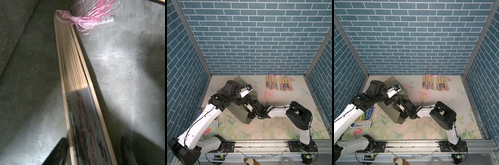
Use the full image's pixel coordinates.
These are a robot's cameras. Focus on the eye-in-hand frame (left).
The gripper must shift which way to line up with the inner fan near column 78, row 77, left or right?
left

wrist view, fingers at the inner fan near column 78, row 77, up or down?
up

Guess how far the inner fan near column 78, row 77 is from the lens.
10.3 cm

